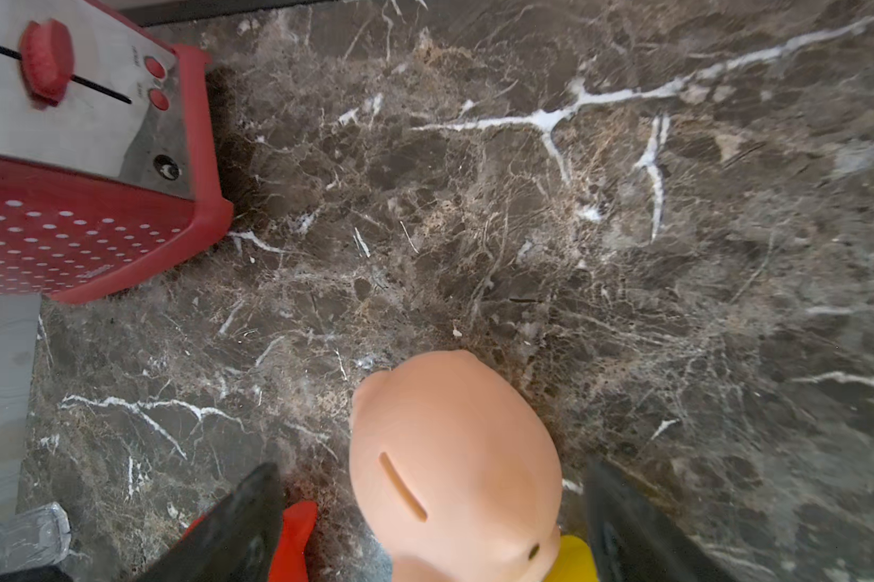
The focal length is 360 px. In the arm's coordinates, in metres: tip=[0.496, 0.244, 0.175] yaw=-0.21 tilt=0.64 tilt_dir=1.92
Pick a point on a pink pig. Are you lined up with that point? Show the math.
Pink pig: at (454, 474)
Where the gripper would land, going straight down: (500, 399)
Error right in the image ≈ -0.014 m
Error up in the image ≈ -0.024 m
Image right, in the arm's axes = (cos(yaw), sin(yaw)) = (cos(-0.21), sin(-0.21)) = (0.978, -0.208)
Image up, in the arm's axes = (-sin(yaw), cos(yaw)) = (0.208, 0.978)
Move = error right × image right + error up × image up = -0.014 × (0.978, -0.208) + (-0.024) × (0.208, 0.978) = (-0.019, -0.021) m
New position = tip + move = (0.496, 0.244) + (-0.019, -0.021) = (0.477, 0.223) m
Length of the move = √((-0.019)² + (-0.021)²) = 0.028 m
Lined up (within 0.02 m)? 0.028 ≥ 0.02, so no
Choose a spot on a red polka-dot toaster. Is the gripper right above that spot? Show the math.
Red polka-dot toaster: at (60, 181)
Where the gripper would land, going straight down: (500, 399)
Error right in the image ≈ -0.265 m
Error up in the image ≈ 0.114 m
Image right, in the arm's axes = (cos(yaw), sin(yaw)) = (cos(-0.21), sin(-0.21)) = (0.978, -0.208)
Image up, in the arm's axes = (-sin(yaw), cos(yaw)) = (0.208, 0.978)
Move = error right × image right + error up × image up = -0.265 × (0.978, -0.208) + 0.114 × (0.208, 0.978) = (-0.235, 0.167) m
New position = tip + move = (0.496, 0.244) + (-0.235, 0.167) = (0.261, 0.411) m
Length of the move = √((-0.235)² + 0.167²) = 0.288 m
Lined up (within 0.02 m)? 0.288 ≥ 0.02, so no
